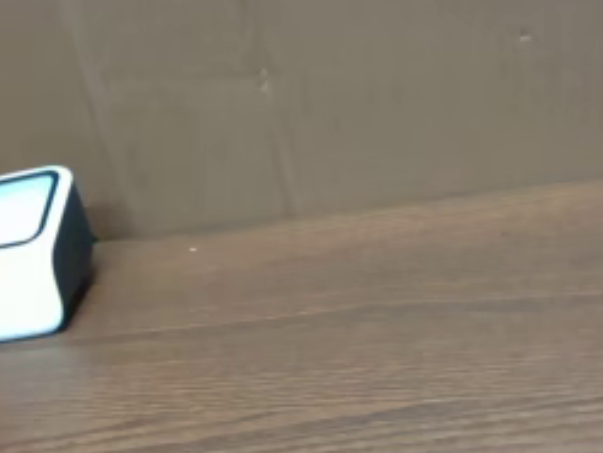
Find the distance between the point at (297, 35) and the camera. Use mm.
596

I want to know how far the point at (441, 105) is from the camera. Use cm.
60.0

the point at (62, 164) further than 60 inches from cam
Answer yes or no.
No

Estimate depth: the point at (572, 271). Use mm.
489

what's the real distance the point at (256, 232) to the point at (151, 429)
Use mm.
248

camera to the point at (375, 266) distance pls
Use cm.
54.7

